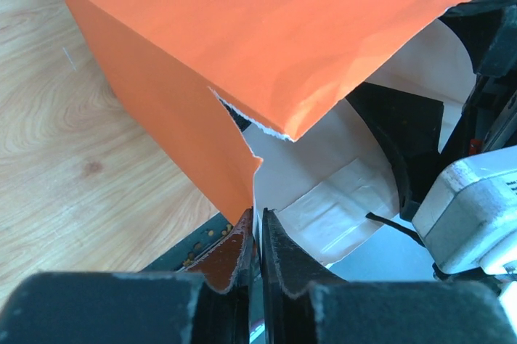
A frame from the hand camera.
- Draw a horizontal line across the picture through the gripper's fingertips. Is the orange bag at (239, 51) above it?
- Yes
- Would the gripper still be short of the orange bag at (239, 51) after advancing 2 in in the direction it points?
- No
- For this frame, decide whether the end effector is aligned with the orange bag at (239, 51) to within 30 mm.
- No
